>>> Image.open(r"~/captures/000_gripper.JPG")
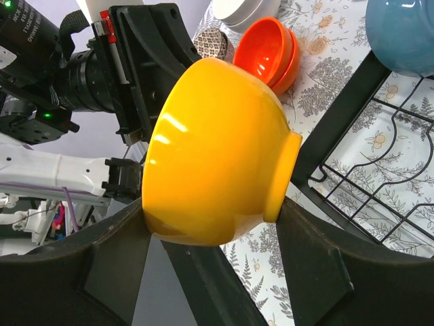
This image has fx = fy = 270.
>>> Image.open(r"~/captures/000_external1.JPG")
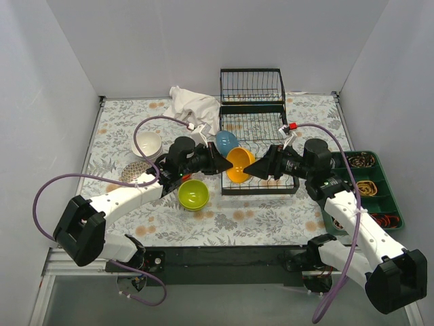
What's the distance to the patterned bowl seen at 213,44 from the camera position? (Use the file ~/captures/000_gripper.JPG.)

49.7 centimeters

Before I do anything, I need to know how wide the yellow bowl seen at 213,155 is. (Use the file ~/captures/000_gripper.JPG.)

6.5 centimeters

